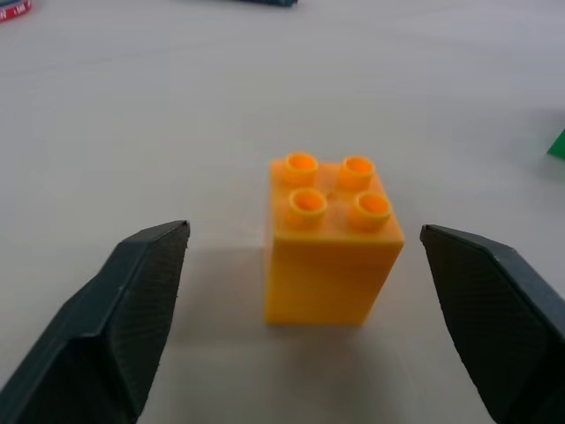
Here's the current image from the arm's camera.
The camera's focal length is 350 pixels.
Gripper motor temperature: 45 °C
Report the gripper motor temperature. 45 °C
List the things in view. Orange toy brick, two dark gripper fingers, pale tabletop, partly visible red, dark blue and green items at the edges
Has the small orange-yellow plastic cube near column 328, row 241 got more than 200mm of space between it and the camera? no
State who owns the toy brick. Can't tell from the photo.
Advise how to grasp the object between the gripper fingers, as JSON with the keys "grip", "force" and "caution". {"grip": "close both fingers on opposite flat sides", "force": "gentle to moderate", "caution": "center it between the fingers so it doesn't tip or twist"}
